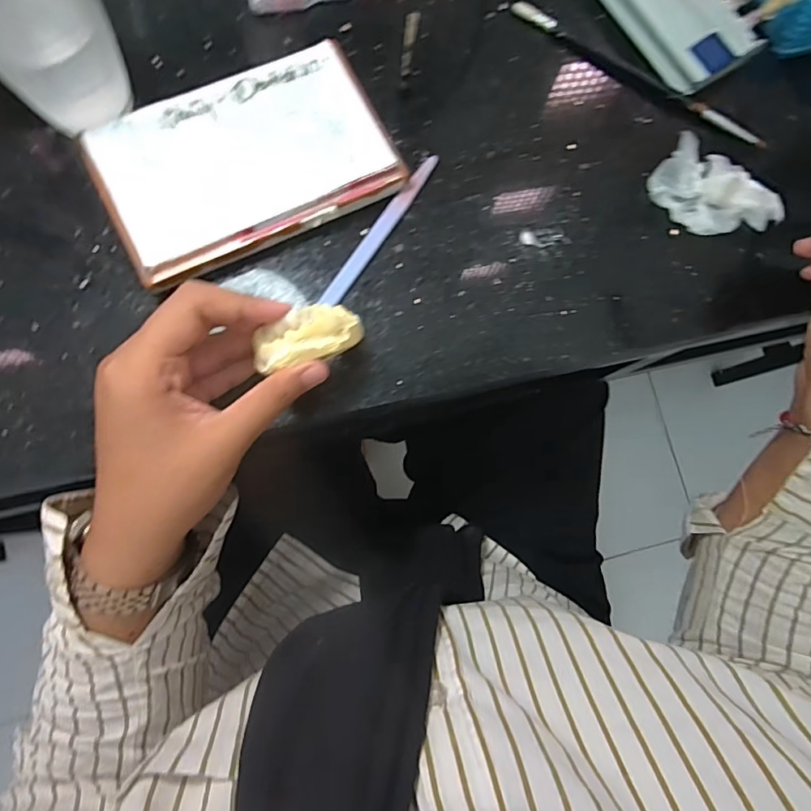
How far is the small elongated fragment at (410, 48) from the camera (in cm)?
28.6
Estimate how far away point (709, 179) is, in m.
0.302
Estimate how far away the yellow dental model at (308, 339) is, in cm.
23.6
